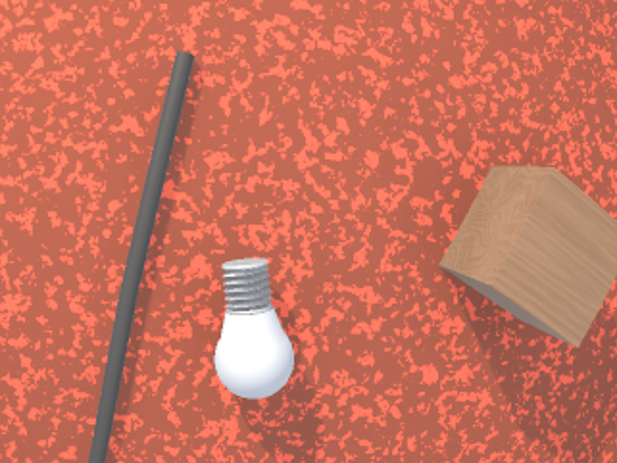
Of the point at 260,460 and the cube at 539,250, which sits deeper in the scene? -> the point at 260,460
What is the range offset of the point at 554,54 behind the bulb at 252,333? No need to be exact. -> 40 mm
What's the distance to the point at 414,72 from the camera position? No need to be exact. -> 238 mm
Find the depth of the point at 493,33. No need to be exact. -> 243 mm
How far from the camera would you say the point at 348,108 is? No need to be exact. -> 234 mm
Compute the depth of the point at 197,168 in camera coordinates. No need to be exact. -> 225 mm
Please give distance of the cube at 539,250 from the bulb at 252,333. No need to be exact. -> 102 mm
